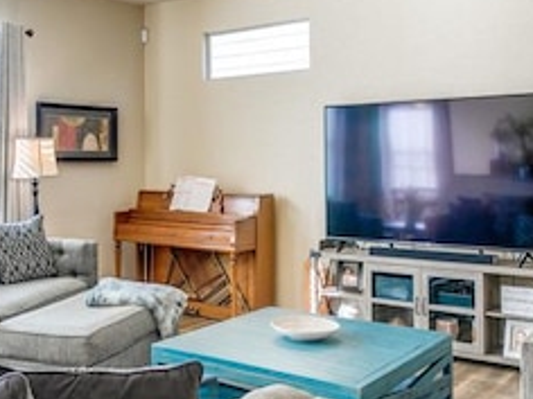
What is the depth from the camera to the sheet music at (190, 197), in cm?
558.6
